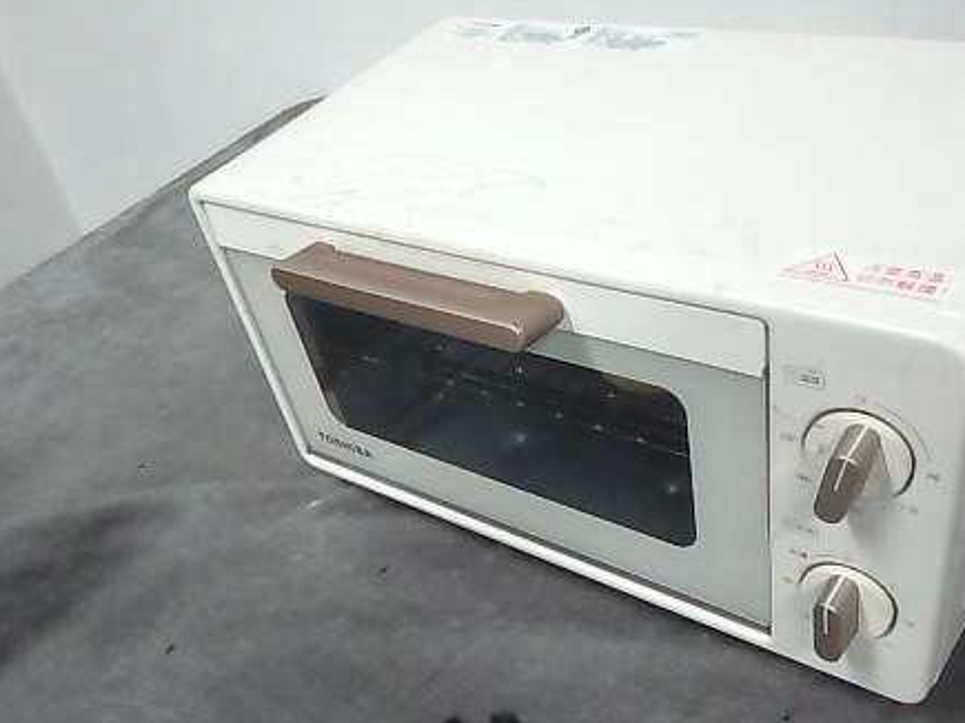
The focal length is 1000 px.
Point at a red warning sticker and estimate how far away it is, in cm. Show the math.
Pixel: (835, 267)
Edges: (792, 260), (950, 286)
Apparent size = sqrt((950 - 792)**2 + (286 - 260)**2) = 160 px
True size ~ 4.9 cm
Depth = focal length * true size / apparent size = 1000 * 4.9 / 160 = 30.6 cm
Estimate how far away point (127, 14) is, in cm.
121.8
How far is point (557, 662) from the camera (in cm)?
48.8
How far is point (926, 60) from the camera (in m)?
0.419
